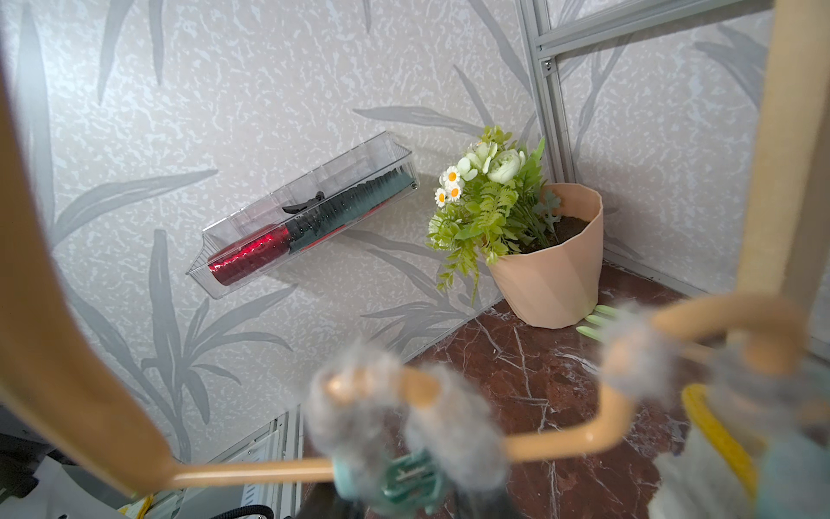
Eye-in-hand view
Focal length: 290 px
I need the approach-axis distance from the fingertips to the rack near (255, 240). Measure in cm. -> 32.5 cm
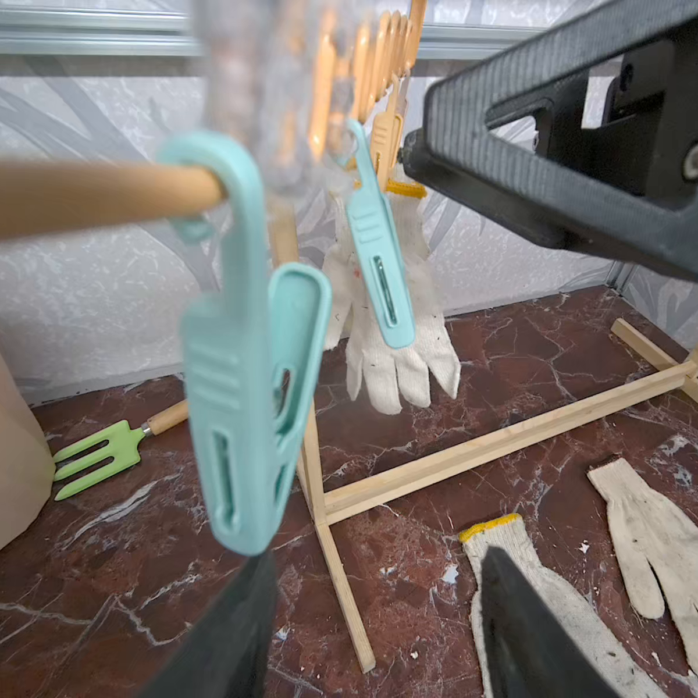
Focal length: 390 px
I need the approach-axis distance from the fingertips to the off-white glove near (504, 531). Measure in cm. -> 23.4 cm
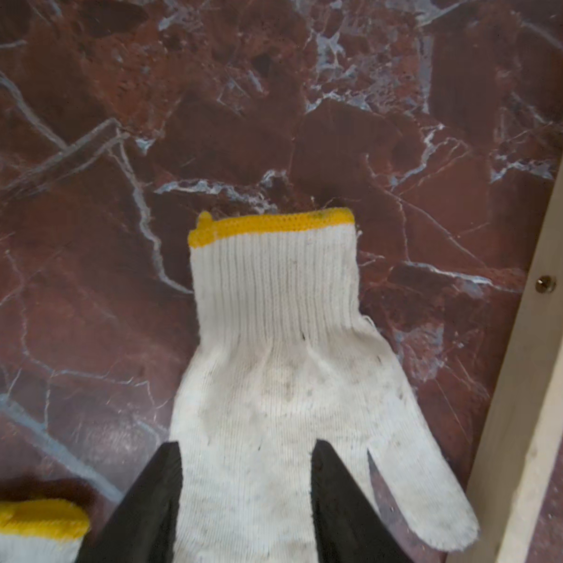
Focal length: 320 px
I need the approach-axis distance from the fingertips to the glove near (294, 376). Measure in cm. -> 4.3 cm
